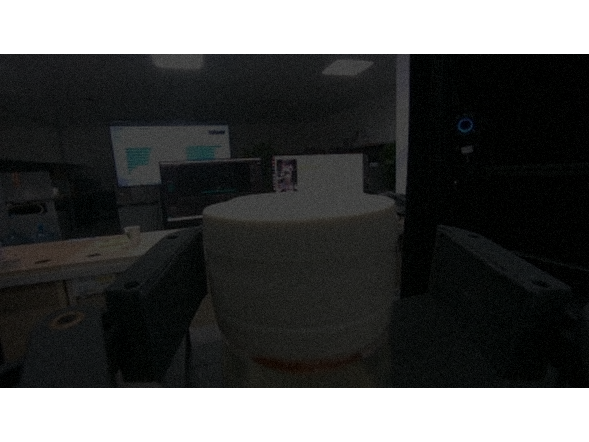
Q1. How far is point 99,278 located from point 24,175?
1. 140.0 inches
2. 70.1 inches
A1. 1.

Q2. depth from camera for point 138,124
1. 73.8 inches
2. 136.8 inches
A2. 2.

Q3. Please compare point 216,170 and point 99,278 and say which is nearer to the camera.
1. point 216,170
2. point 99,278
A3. 2.

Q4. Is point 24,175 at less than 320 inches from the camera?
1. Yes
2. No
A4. 1.

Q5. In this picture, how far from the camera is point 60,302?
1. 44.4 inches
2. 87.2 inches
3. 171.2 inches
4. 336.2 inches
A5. 1.

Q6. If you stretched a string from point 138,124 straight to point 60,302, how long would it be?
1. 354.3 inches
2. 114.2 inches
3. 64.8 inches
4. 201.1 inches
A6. 2.

